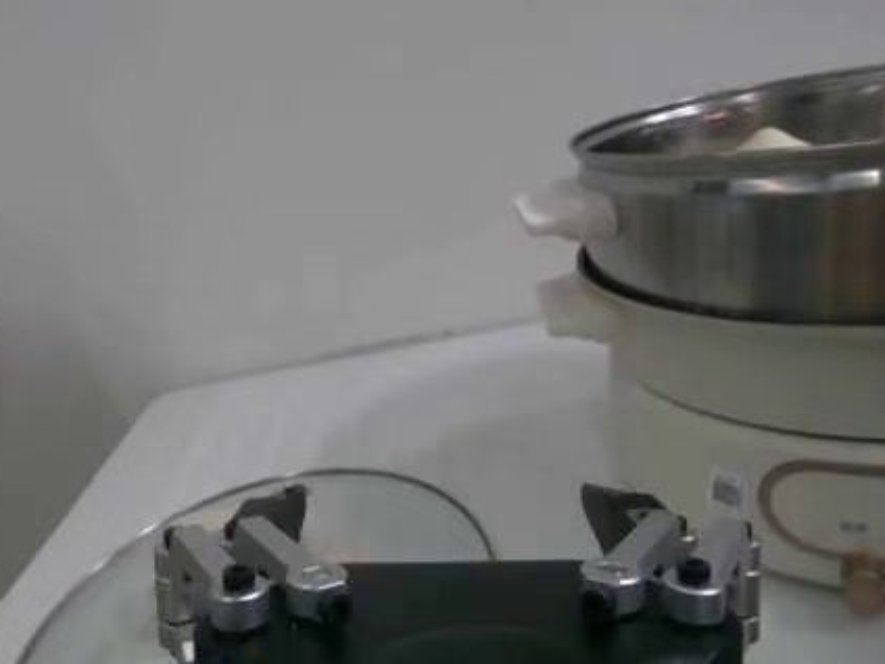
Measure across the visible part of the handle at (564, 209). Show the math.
Physical span ≈ 5.3 cm
Endpoints: (516, 209), (614, 209)
Span in the image = 614 - 516 = 98 px
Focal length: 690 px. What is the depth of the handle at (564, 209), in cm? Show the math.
Depth = focal length * physical span / span in the image = 690 * 5.3 / 98 = 37.3 cm
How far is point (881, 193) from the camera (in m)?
0.250
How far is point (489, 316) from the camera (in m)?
0.755
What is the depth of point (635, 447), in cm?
40.0
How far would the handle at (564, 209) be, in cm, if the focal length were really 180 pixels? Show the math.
Depth = focal length * physical span / span in the image = 180 * 5.3 / 98 = 9.7 cm
